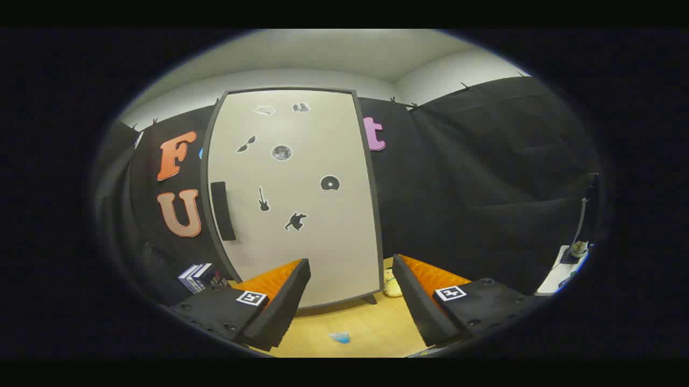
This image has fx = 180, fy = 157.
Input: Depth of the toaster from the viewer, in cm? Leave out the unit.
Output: Toaster not found.
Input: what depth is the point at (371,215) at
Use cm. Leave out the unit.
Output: 42.7
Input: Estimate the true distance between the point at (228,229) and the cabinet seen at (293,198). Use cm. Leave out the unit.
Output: 15.6
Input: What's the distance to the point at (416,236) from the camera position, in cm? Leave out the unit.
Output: 115.8
